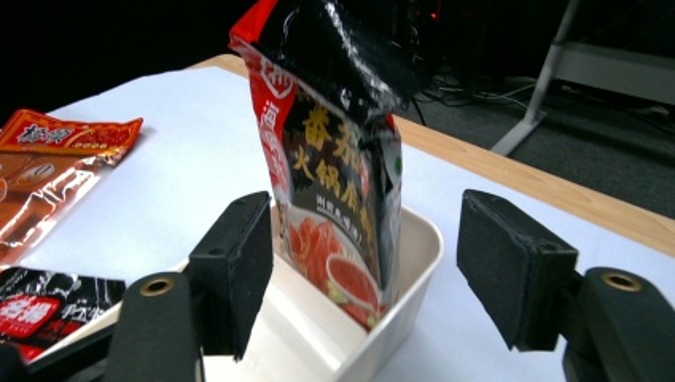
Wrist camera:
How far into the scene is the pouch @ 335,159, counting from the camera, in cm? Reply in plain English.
About 17.0 cm from the camera.

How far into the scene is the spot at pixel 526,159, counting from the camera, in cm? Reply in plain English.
About 144.1 cm from the camera.

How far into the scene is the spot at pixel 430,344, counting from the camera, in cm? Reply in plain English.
About 24.8 cm from the camera.

